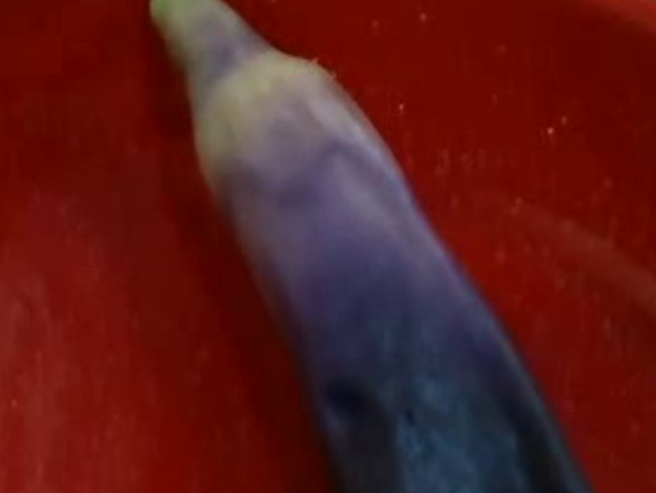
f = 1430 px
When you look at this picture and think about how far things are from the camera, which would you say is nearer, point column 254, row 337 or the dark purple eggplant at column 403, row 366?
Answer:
the dark purple eggplant at column 403, row 366
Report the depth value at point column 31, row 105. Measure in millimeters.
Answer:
about 235 millimeters
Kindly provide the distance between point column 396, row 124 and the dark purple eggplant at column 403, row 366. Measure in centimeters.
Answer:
about 5 centimeters
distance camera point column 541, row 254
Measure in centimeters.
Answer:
about 24 centimeters
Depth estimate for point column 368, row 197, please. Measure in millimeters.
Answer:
about 206 millimeters
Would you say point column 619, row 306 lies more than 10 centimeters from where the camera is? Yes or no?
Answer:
yes
